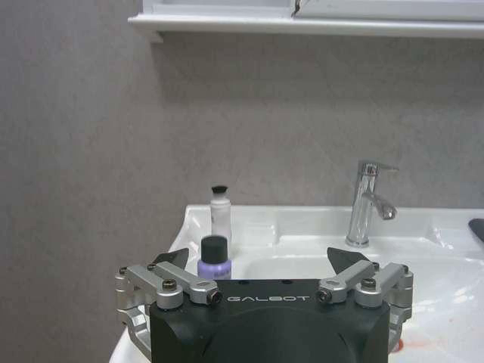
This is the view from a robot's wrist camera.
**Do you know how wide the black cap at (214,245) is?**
3.2 centimetres

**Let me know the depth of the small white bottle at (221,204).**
55.8 centimetres

